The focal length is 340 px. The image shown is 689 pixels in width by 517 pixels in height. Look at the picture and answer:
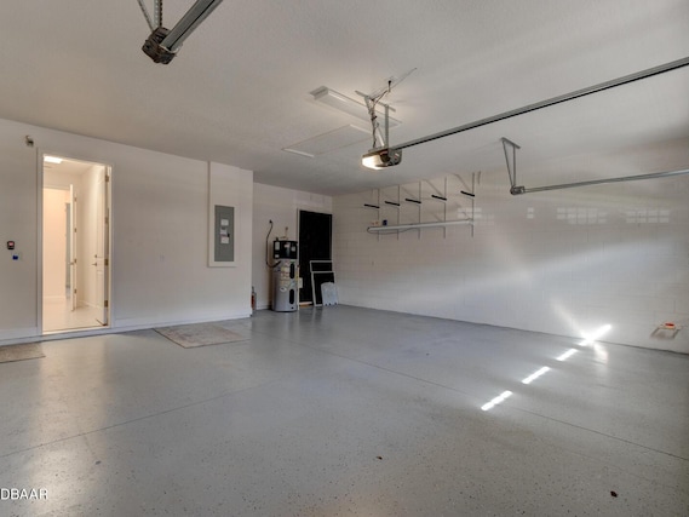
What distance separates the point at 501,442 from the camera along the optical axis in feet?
7.48

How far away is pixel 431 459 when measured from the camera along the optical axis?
2.07 m

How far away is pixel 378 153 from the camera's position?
3719 mm

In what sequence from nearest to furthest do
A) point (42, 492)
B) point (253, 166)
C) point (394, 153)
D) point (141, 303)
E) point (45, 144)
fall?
point (42, 492) → point (394, 153) → point (45, 144) → point (141, 303) → point (253, 166)

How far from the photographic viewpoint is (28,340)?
14.6 ft

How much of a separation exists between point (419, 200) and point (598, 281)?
3.55 meters

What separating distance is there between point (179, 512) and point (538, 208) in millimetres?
6210

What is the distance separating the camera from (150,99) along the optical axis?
366cm

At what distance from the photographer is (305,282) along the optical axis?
856cm

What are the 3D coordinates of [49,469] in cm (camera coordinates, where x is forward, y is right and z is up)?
(187, -165, -118)

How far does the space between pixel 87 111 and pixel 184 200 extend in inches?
80.8

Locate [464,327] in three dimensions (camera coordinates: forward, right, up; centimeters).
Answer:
(611, 213, -123)

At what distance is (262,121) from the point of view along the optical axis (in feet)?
13.9

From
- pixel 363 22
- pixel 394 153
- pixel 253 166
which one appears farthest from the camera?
pixel 253 166

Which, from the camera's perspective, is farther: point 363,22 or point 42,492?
point 363,22

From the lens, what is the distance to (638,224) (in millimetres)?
4946

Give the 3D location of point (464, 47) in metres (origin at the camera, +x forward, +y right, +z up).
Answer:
(2.73, 0.95, 1.68)

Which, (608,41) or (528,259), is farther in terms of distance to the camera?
(528,259)

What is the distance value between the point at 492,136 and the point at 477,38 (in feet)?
7.35

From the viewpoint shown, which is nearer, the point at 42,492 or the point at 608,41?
the point at 42,492

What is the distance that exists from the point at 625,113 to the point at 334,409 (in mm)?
4466

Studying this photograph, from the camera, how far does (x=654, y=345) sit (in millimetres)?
4819

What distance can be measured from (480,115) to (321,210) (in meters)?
5.57
